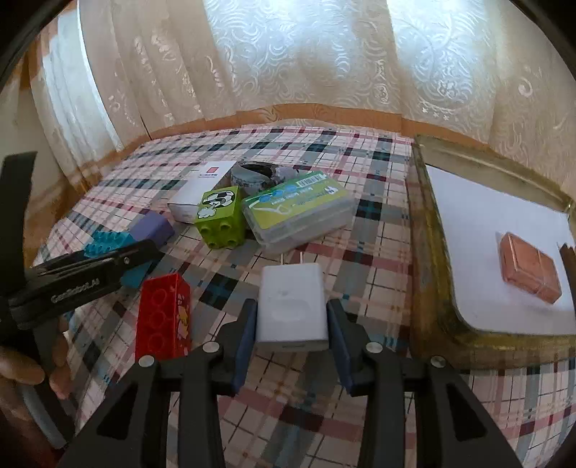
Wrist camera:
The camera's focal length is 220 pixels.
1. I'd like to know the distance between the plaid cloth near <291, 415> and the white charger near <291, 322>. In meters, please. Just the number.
0.051
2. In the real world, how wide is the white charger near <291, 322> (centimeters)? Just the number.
3.4
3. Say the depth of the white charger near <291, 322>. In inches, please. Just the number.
4.1
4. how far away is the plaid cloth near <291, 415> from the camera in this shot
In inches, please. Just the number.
3.5
